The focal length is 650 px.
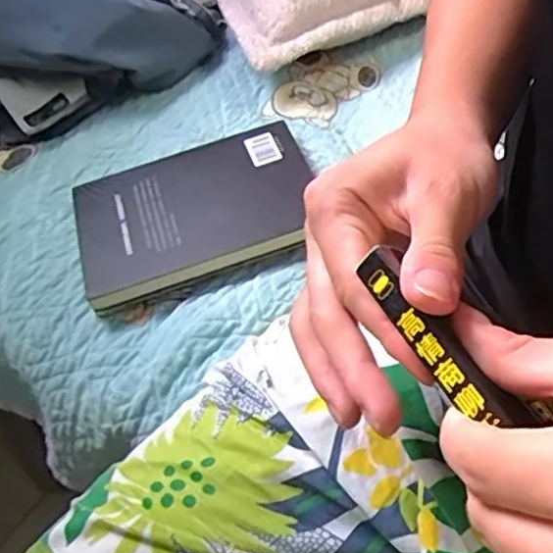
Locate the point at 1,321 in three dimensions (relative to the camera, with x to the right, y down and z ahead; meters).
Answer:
(-0.234, 0.037, 0.591)

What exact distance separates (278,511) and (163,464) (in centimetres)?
6.9

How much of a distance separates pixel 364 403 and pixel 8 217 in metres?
0.519

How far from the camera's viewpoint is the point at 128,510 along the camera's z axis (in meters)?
0.353

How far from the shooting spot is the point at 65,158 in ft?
2.331

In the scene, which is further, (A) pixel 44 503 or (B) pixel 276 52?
(A) pixel 44 503

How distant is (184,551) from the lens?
33.9 centimetres

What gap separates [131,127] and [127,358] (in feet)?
0.990

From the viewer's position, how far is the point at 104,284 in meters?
0.542

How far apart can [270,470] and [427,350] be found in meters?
0.155

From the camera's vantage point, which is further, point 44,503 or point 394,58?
point 44,503

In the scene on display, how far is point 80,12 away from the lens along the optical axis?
689mm

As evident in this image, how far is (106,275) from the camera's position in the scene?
547 millimetres

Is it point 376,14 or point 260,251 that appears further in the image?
point 376,14

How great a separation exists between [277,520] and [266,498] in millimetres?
12

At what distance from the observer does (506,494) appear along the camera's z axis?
0.554 ft

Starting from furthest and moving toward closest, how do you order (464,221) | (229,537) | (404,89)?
(404,89) → (229,537) → (464,221)

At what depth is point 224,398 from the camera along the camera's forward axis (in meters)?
0.381

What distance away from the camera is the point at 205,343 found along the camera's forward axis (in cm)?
51.5

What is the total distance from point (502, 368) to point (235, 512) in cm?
18.4

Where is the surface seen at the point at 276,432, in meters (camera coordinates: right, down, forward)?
(0.001, 0.083, 0.356)

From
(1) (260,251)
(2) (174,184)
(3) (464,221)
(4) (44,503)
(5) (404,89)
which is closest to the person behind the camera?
(3) (464,221)

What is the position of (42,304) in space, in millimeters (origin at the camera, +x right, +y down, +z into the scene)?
(-196, 22, 578)
